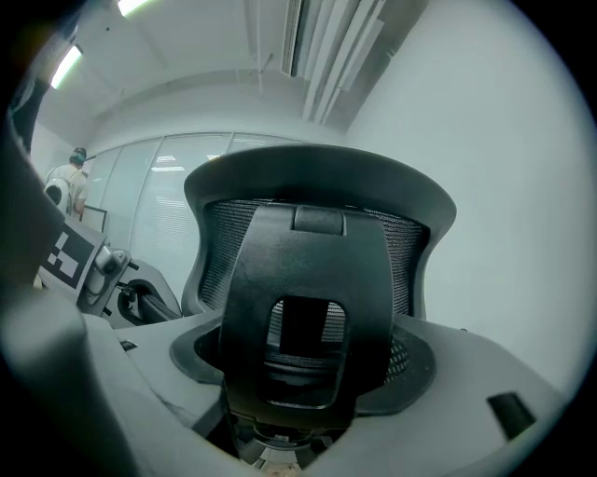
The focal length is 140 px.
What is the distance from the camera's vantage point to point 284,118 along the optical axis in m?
1.486

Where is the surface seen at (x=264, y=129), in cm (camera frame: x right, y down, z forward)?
(-42.2, -132.1, 144.0)

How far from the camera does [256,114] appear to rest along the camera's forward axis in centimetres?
143.8

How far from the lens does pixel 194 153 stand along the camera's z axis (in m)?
1.308

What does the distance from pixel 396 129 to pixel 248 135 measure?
5.027 ft

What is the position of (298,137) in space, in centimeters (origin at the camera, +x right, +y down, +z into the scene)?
(-0.2, -121.2, 149.4)

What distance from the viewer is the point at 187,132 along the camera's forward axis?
1.291m

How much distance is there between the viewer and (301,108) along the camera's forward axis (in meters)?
1.528

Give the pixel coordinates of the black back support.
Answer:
(304, 307)

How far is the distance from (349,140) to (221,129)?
1564 mm

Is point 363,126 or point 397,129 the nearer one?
point 397,129

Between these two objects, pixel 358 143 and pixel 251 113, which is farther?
pixel 251 113

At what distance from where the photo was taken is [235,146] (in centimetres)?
138.2

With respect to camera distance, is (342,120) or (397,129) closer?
(397,129)

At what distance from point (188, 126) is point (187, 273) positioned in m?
1.901

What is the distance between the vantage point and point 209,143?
134.0cm

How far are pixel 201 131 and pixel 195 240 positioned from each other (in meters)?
1.396

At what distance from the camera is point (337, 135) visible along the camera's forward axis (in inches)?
61.94
